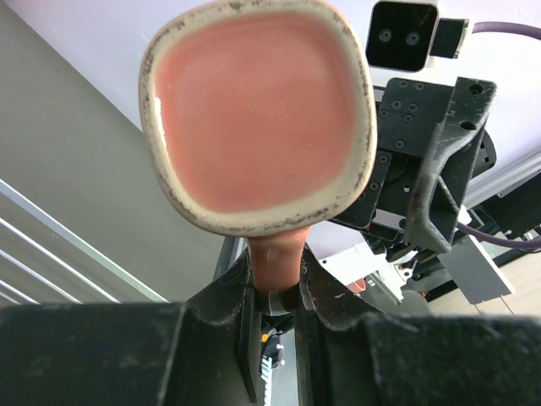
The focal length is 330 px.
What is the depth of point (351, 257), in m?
0.546
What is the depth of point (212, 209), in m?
0.064
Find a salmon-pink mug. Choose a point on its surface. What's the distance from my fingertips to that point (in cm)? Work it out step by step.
Where the fingertips would meet: at (276, 246), depth ≈ 14.9 cm
Salmon-pink mug: at (258, 107), depth ≈ 6.0 cm
Ahead = object depth − fingertip depth = 6.0 − 14.9 = -8.9 cm
Right of the fingertips ≈ -0.4 cm
Down from the fingertips ≈ -3.6 cm
Distance = √(ahead² + right² + down²) = √((-8.9)² + (-0.4)² + (-3.6)²) = 9.6 cm
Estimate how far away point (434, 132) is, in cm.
18.2
